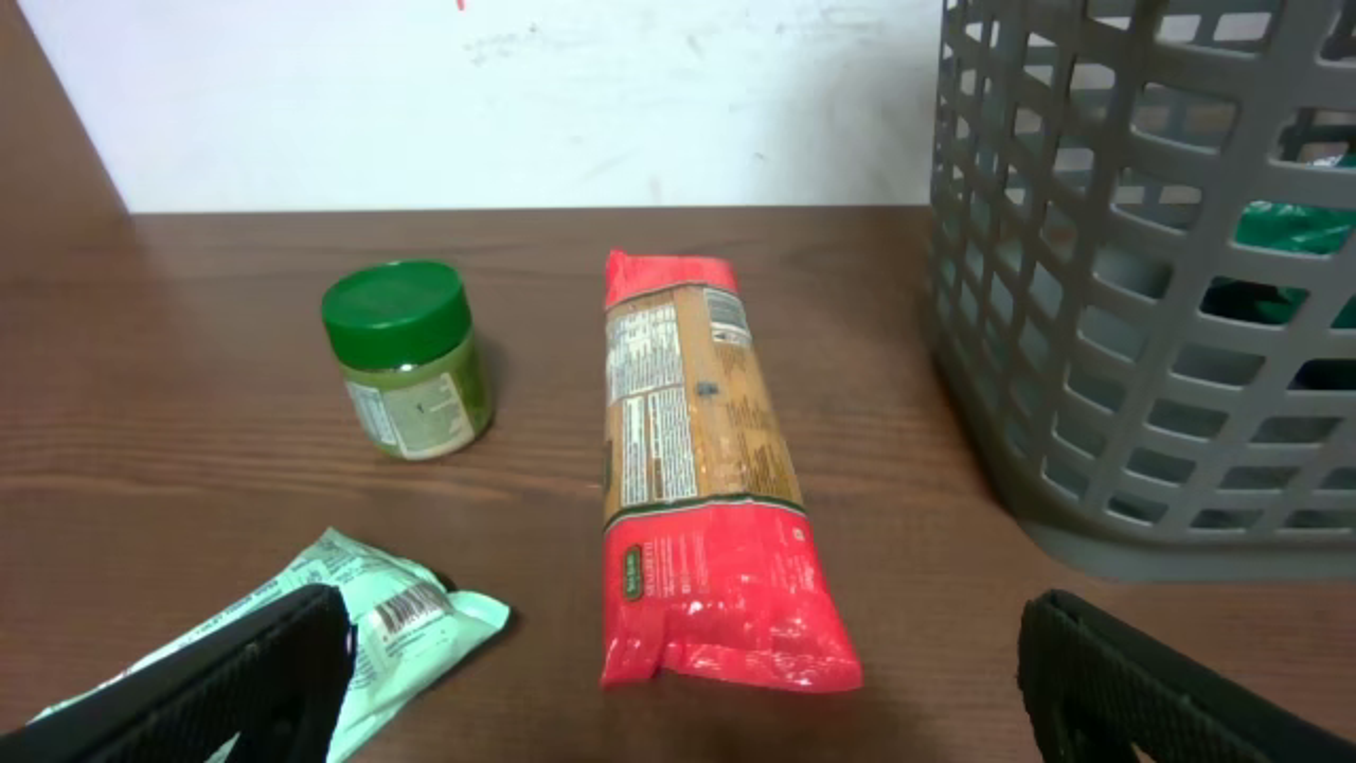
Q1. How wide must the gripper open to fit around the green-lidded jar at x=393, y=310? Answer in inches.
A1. 2.4 inches.

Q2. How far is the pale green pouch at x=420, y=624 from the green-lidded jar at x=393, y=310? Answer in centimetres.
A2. 14.6 centimetres.

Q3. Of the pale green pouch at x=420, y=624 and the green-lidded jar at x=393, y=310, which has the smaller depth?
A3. The pale green pouch.

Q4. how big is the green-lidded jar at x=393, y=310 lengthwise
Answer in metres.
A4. 0.099 metres.

